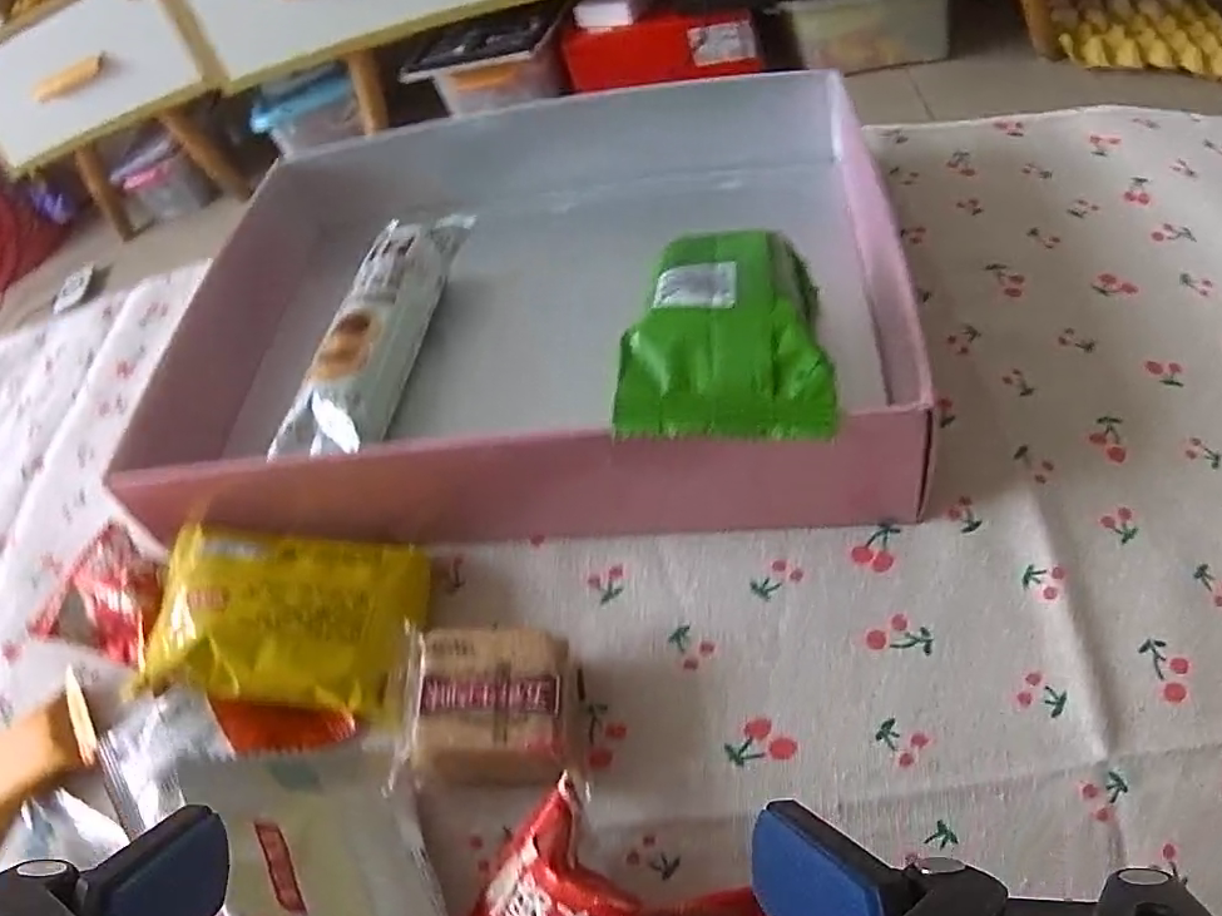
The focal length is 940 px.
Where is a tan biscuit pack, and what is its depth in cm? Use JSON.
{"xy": [496, 706], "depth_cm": 22.9}
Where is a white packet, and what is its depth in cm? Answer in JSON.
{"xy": [346, 887], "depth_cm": 20.3}
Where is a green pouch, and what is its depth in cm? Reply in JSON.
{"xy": [722, 348], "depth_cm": 22.3}
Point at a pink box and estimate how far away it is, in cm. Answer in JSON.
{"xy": [528, 480], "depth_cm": 25.4}
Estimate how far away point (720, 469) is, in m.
0.24
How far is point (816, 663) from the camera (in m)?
0.23
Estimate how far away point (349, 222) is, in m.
0.41
